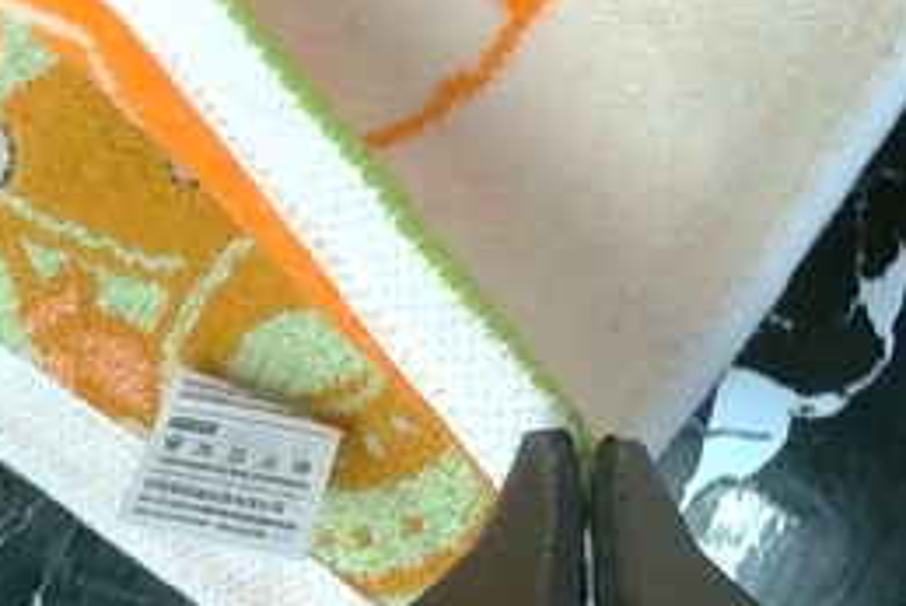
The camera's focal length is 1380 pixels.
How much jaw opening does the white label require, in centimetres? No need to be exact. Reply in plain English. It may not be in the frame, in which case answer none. Roughly 3 cm.
